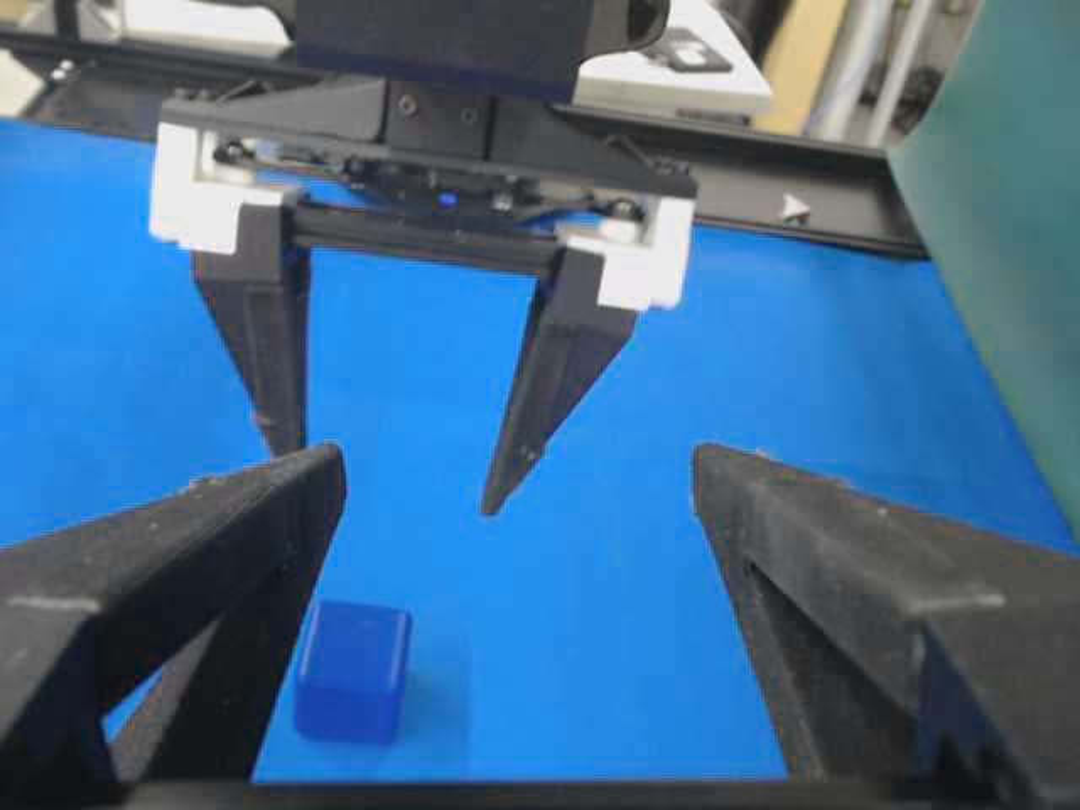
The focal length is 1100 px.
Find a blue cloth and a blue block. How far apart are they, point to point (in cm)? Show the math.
Blue cloth: pixel (579, 653), depth ≈ 48.3 cm
Blue block: pixel (355, 653), depth ≈ 41.3 cm
Difference across the image ≈ 8.9 cm
Depth difference = 48.3 − 41.3 = 7.0 cm
Total distance = √(difference across the image² + depth difference²) = √(8.9² + 7.0²) = 11.3 cm
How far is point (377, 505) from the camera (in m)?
0.532
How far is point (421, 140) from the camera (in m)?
0.245
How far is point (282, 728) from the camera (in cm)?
42.9
